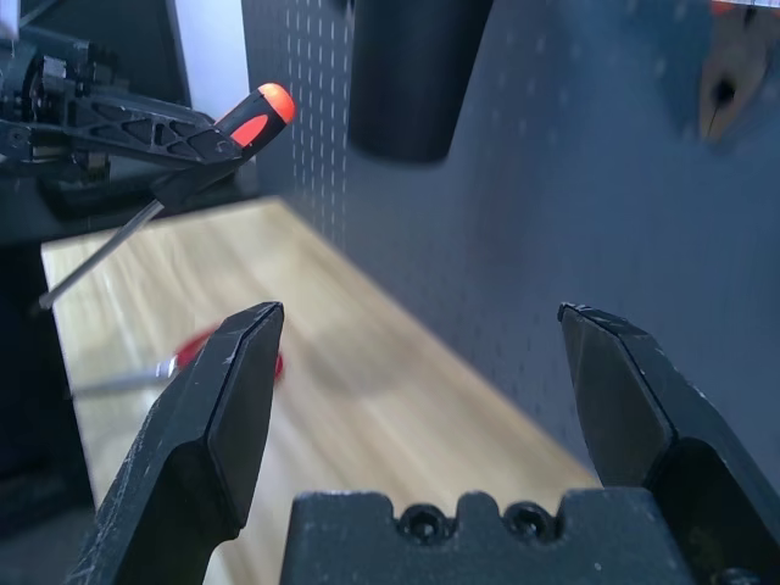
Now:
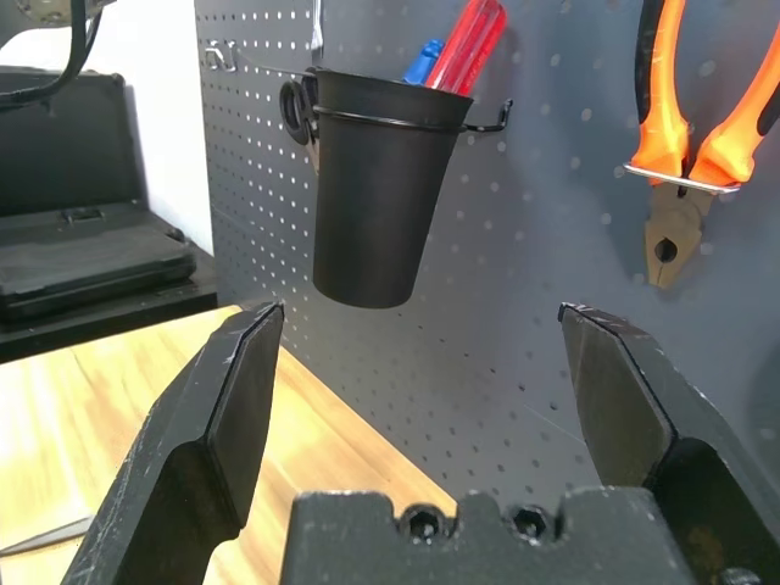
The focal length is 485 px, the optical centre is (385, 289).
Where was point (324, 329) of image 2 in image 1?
[361, 216]
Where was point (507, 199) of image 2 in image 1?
[552, 56]
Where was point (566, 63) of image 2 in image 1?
out of view
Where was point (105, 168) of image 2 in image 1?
[145, 70]
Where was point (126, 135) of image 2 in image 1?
[163, 34]
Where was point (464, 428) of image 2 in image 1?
[495, 305]
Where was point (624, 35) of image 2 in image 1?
out of view
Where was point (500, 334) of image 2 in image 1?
[536, 206]
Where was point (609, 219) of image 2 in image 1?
[662, 66]
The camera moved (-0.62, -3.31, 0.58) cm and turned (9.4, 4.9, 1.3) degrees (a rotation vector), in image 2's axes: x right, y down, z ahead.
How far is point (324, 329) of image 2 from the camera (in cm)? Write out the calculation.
Same point in image 1: (361, 216)
Lens distortion: small
Corrected for the turn = (361, 216) rotated by (-9.4, -4.9, -1.3) degrees = (319, 297)
Shift in y = 297 − 329 = -32 px
Pixels from centre = 297 − 289 = 8 px
Depth = (focal length × move down − pixels from centre × move ahead) ÷ shift = (485 × (-3.31) − 8 × 0.58) ÷ (-32) = (-1605.35 − 4.64) ÷ (-32) = -1609.99 ÷ (-32) = 50.3 cm
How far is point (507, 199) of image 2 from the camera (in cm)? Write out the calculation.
Same point in image 1: (552, 56)
Lens distortion: small
Corrected for the turn = (552, 56) rotated by (-9.4, -4.9, -1.3) degrees = (494, 149)
Shift in y = 149 − 199 = -50 px
Pixels from centre = 149 − 289 = -140 px
Depth = (focal length × move down − pixels from centre × move ahead) ÷ shift = (485 × (-3.31) − (-140) × 0.58) ÷ (-50) = (-1605.35 − (-81.2)) ÷ (-50) = -1524.15 ÷ (-50) = 30.5 cm
